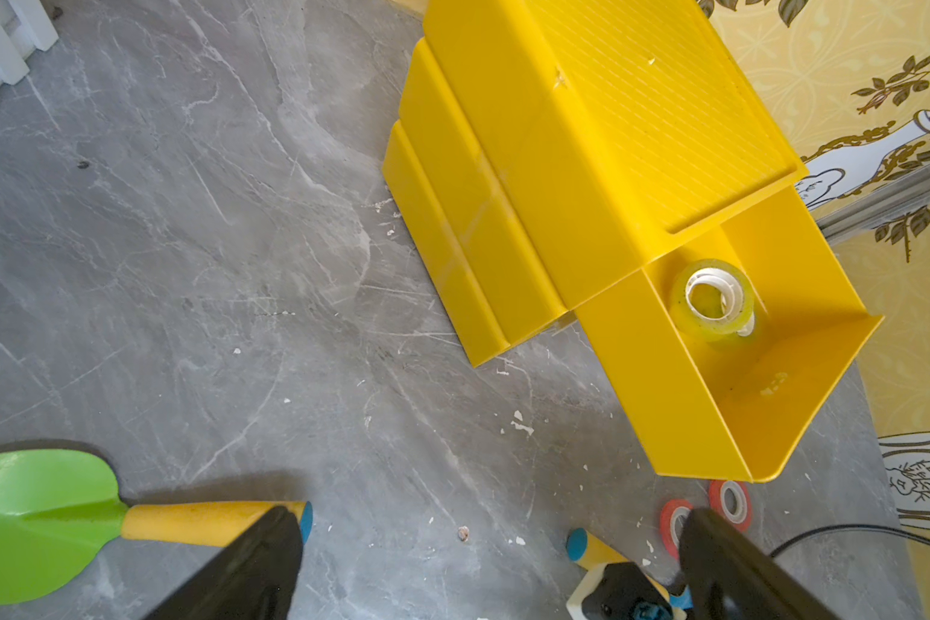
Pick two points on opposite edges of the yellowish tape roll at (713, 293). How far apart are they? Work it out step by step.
Actual size: about 5.1 cm
Edge pixels: (710, 258), (712, 339)
Apparent size = sqrt((712 - 710)^2 + (339 - 258)^2) = 81 px
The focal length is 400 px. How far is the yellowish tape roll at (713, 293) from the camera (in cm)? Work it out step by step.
Distance = focal length * actual size / apparent size = 400 * 5.1 / 81 = 25.2 cm
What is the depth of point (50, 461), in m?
0.240
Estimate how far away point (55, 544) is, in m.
0.232
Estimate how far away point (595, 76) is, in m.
0.215
